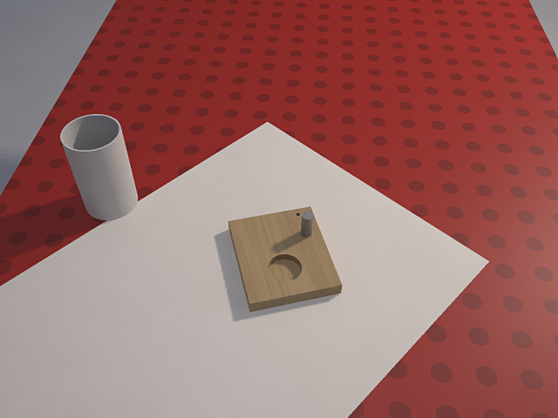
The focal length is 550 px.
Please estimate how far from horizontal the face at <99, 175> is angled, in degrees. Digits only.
90

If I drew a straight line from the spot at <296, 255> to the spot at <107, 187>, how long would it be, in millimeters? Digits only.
217

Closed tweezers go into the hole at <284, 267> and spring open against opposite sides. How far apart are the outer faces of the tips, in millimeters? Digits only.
35

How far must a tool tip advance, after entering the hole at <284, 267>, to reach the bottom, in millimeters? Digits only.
9

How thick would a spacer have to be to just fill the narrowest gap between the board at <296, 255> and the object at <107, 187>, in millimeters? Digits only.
116

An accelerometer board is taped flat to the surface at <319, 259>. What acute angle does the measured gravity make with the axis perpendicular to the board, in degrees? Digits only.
0

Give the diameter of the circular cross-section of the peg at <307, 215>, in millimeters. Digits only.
12

